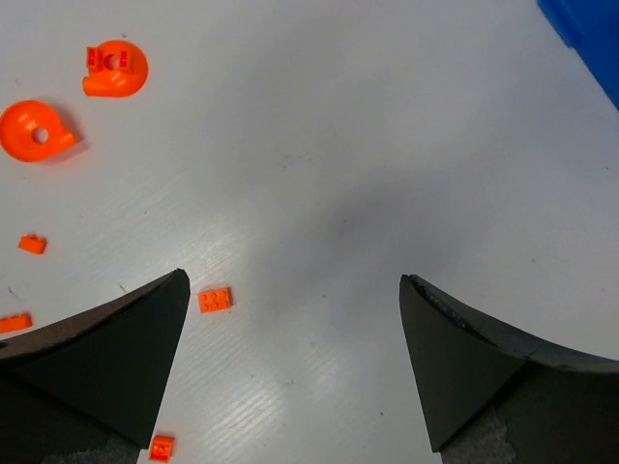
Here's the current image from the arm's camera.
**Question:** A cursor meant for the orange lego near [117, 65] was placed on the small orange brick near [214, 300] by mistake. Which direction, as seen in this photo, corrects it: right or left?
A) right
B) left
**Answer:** B

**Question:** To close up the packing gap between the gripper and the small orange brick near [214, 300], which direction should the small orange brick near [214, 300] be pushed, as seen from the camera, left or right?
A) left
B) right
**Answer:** B

